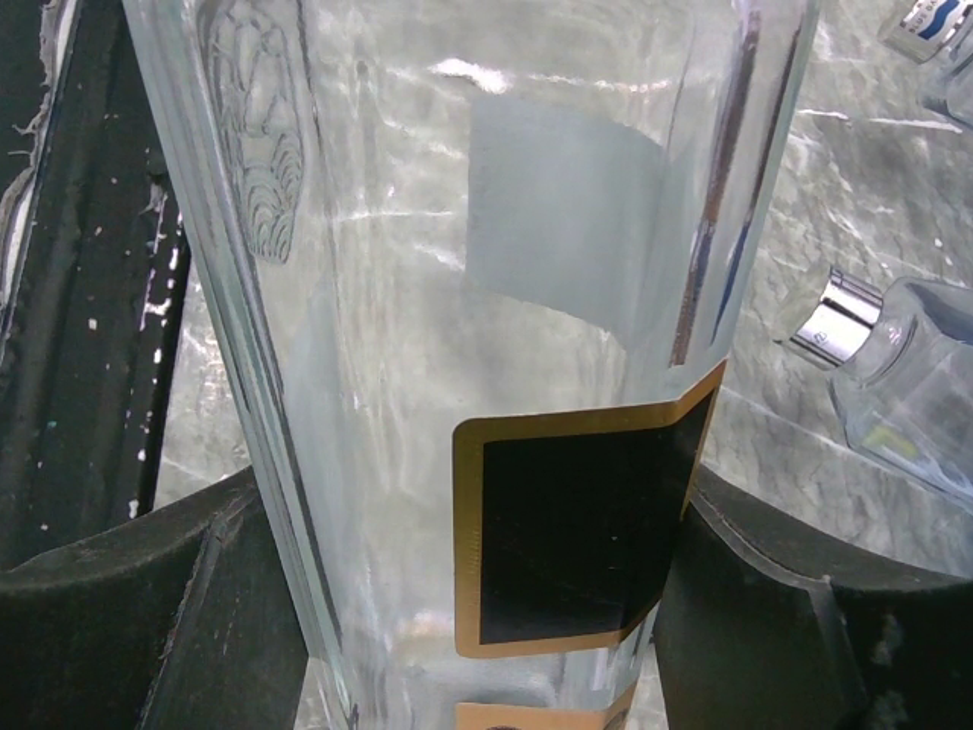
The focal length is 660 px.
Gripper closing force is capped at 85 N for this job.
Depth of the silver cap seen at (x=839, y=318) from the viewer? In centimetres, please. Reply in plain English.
Roughly 22.3 cm.
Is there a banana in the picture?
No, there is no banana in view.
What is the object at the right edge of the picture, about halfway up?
It is a clear bottle with a shiny silver cap or collar at its neck.
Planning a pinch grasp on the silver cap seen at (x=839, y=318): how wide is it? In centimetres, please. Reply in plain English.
Looks like 2.9 cm.
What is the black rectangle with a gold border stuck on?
It is on the large clear glass object in the middle of the picture.
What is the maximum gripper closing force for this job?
The maximum gripper closing force is 85 N.
